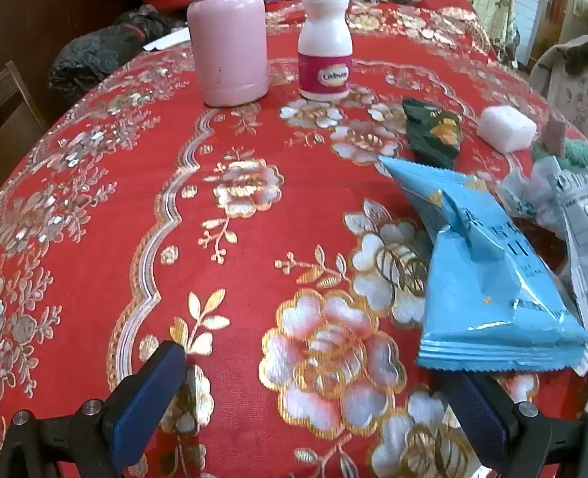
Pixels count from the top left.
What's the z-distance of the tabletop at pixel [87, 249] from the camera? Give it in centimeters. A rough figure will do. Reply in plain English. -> Along the camera's viewing axis, the tabletop at pixel [87, 249] is 15 centimeters out.
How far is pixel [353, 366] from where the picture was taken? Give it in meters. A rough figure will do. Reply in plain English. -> In camera coordinates, pixel [353, 366] has a depth of 0.11 meters.
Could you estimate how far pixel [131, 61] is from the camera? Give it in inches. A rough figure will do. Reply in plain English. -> The estimated depth of pixel [131, 61] from the camera is 17 inches.
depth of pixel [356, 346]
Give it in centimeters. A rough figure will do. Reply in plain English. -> Along the camera's viewing axis, pixel [356, 346] is 12 centimeters out.
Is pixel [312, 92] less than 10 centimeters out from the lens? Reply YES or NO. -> NO.
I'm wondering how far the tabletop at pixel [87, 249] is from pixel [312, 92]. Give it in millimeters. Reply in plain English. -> A straight line from pixel [312, 92] to the tabletop at pixel [87, 249] would be 223 millimeters long.
